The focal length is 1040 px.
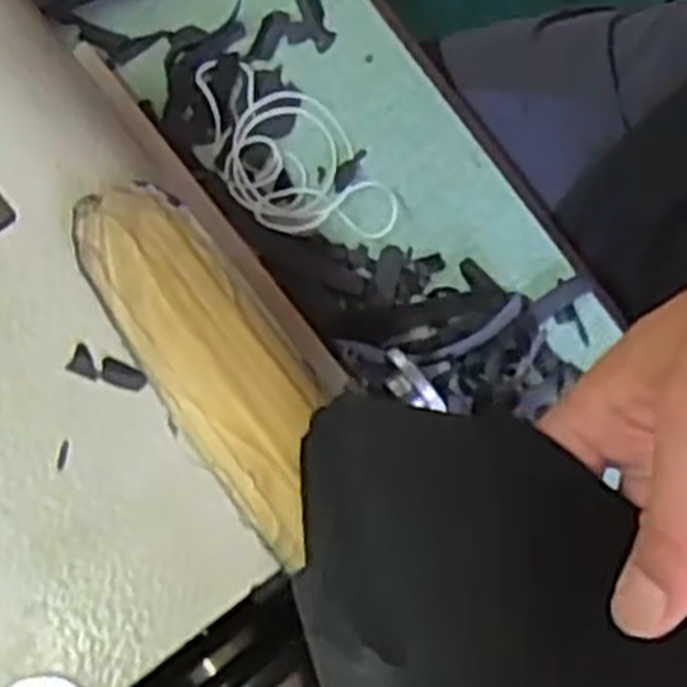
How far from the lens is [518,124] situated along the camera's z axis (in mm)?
513

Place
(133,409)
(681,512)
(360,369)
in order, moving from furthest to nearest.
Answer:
1. (360,369)
2. (133,409)
3. (681,512)

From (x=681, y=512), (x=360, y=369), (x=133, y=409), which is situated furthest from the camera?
(x=360, y=369)

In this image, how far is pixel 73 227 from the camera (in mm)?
313

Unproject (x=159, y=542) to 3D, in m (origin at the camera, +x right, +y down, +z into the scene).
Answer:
(-0.053, 0.057, 0.306)

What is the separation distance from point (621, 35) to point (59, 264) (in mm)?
330

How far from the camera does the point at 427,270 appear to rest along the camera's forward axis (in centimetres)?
47.0

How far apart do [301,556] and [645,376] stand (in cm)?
10.9

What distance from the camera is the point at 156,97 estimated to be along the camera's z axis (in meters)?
0.482

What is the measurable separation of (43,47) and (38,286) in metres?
0.093

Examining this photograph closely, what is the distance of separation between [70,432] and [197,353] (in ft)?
0.143

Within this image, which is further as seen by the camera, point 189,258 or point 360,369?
point 360,369

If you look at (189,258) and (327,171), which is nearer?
(189,258)

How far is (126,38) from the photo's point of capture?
488 mm

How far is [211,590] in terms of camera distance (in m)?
0.303

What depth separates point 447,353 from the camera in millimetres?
454

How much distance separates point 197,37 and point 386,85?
94 mm

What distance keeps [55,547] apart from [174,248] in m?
0.095

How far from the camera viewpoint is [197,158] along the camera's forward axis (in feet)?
1.579

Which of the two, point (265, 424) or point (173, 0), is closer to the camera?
point (265, 424)

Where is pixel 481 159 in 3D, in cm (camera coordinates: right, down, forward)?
(6.4, -8.5, 47.5)

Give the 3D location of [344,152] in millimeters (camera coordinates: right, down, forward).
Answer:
(0, -89, 478)

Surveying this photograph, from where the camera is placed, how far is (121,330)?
1.024 ft
